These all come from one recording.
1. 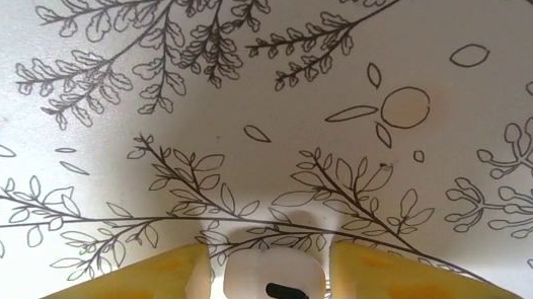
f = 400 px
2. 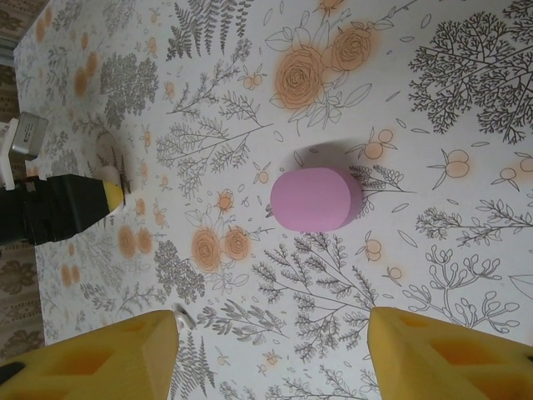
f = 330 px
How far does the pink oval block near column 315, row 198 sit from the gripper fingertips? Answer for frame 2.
11.7 cm

